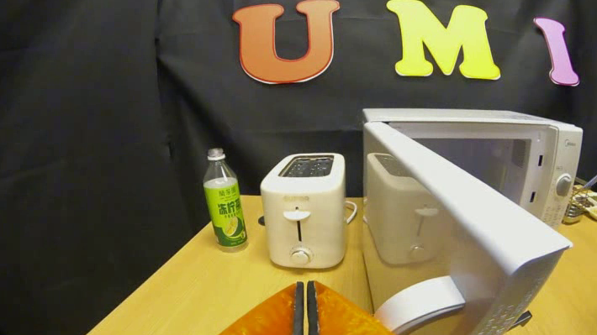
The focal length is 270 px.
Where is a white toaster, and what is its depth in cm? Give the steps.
Position in the image: (303, 186)
Edge pixels: (264, 212), (343, 210)
Size in the image = √((343 - 264)² + (212 - 210)²) = 79 px
Physical size ≈ 11.5 cm
Depth = focal length · physical size / size in the image = 270 · 11.5 / 79 = 39.3 cm
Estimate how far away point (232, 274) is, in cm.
39.1
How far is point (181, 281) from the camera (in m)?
0.358
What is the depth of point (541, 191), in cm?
36.4
